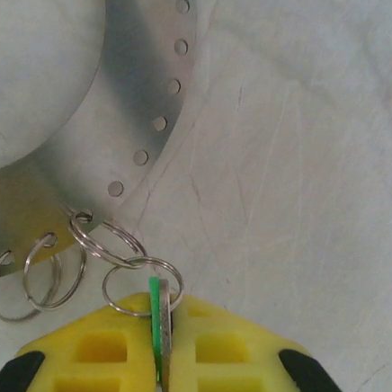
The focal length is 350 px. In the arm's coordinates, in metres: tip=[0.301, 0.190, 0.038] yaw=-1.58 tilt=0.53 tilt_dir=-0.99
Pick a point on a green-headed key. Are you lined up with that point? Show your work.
Green-headed key: at (157, 307)
Where the gripper would land: (125, 275)
Offset right in the image ~ -0.009 m, ignoring height (the point only appears right of the landing spot because of the viewpoint)
Offset up in the image ~ 0.013 m, ignoring height (the point only appears below the landing spot because of the viewpoint)
Image right, in the arm's axes = (cos(yaw), sin(yaw)) = (cos(-1.58), sin(-1.58)) = (-0.009, -1.000)
Image up, in the arm's axes = (-sin(yaw), cos(yaw)) = (1.000, -0.009)
Move = offset right * image right + offset up * image up = -0.009 * (-0.009, -1.000) + 0.013 * (1.000, -0.009) = (0.013, 0.009) m
Target = tip + move = (0.301, 0.190) + (0.013, 0.009) = (0.314, 0.199) m
Length of the move = sqrt(0.013**2 + 0.009**2) = 0.016 m
Lined up (within 0.02 m)? 0.016 < 0.02, so yes
